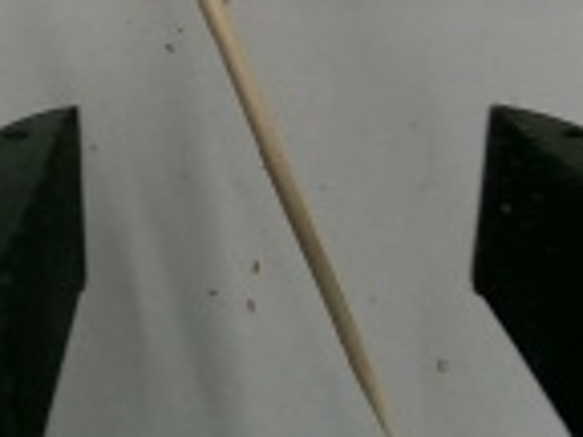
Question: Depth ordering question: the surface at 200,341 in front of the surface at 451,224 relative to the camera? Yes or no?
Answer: yes

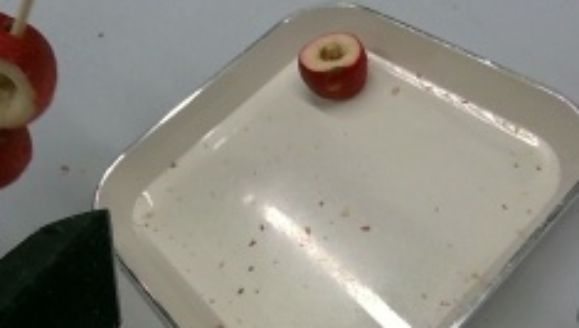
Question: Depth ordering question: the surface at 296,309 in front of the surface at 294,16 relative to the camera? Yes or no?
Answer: yes

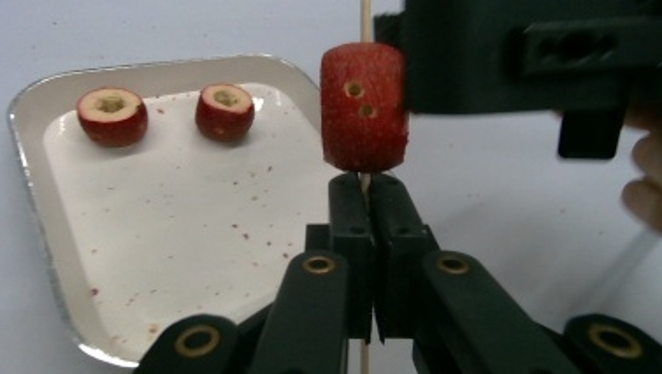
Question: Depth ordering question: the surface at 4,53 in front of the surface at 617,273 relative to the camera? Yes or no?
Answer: yes

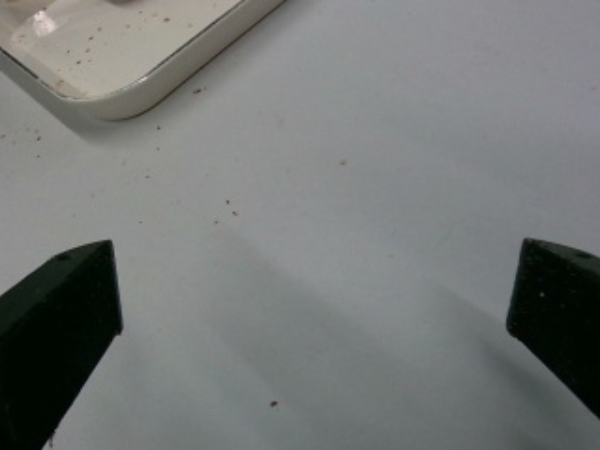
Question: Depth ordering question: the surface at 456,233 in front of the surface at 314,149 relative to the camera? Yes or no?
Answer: yes

